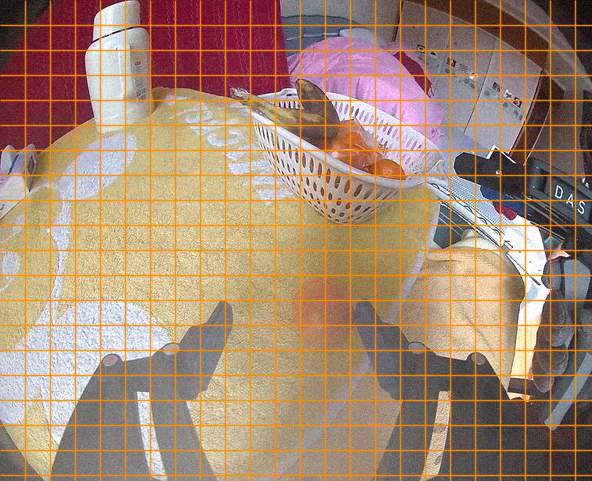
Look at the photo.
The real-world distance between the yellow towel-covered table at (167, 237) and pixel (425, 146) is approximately 263 millimetres.
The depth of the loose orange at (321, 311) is 114 millimetres.
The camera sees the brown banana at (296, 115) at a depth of 144 millimetres.
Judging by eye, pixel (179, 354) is 69 millimetres from the camera.
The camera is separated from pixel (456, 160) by 121 millimetres.
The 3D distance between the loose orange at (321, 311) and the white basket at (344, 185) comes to 76 millimetres.
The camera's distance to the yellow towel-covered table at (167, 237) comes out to 160 millimetres.
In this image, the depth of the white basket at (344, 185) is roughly 135 millimetres.
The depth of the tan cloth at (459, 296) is 148 millimetres.
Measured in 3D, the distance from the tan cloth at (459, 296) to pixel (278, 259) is 151 millimetres.
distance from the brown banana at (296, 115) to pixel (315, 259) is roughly 106 millimetres
